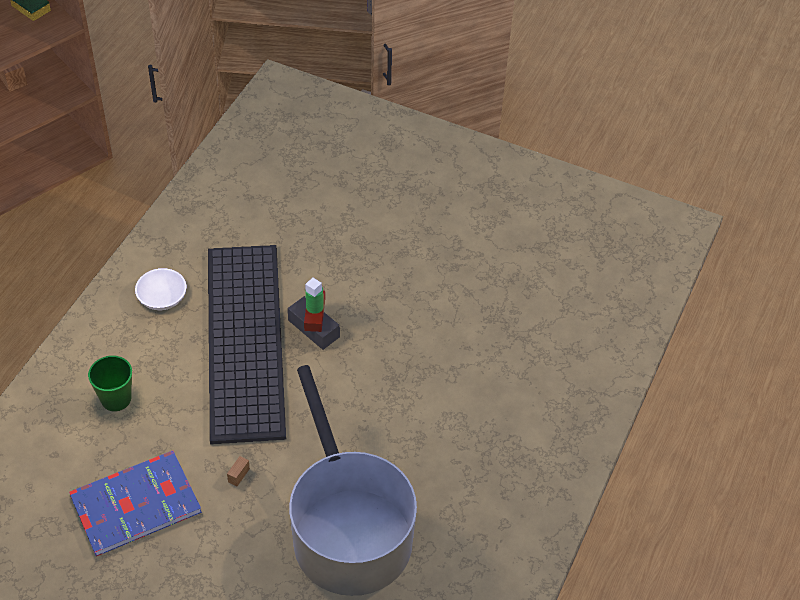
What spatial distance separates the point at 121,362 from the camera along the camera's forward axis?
2425mm

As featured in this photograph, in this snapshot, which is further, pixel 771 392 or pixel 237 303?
pixel 771 392

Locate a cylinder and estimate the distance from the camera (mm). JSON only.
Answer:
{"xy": [314, 302], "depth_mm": 2485}

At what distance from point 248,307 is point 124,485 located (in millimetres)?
419

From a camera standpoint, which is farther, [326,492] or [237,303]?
[237,303]

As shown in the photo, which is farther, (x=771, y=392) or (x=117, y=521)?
(x=771, y=392)

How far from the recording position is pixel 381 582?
2.23 m

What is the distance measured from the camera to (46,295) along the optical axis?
3.58 metres

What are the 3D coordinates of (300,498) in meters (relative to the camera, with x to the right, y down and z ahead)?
(-0.161, 0.320, 2.270)

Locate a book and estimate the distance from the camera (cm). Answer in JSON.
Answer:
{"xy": [135, 502], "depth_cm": 231.5}

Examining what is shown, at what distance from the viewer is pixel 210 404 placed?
2441 millimetres

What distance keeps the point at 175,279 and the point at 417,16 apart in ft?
3.77

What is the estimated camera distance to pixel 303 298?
8.402 ft

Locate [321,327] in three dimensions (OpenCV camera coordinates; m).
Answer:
(-0.140, 0.049, 2.505)

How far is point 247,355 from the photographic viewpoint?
2505 mm

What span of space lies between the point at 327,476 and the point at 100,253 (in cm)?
157.5

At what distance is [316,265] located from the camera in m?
2.66

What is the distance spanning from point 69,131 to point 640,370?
2038 mm

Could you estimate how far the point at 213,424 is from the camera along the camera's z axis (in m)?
2.42
